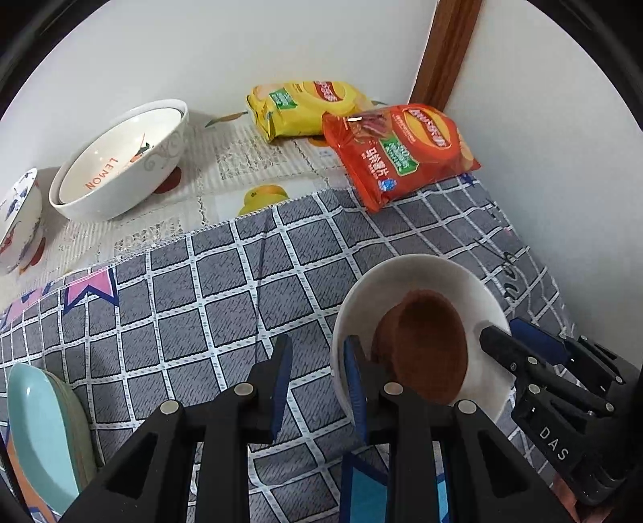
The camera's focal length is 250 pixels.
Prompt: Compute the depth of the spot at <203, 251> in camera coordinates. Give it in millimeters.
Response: Somewhere near 189 mm.

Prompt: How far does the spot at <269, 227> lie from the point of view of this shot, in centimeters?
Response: About 20.4 cm from the camera.

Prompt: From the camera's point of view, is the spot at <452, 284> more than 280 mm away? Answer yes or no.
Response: No

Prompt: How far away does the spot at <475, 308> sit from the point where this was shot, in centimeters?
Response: 14.3 cm from the camera.

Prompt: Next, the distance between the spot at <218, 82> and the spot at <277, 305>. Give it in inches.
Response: Around 13.3 in.

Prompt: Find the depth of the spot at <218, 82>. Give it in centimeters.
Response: It's 25.3 cm away.

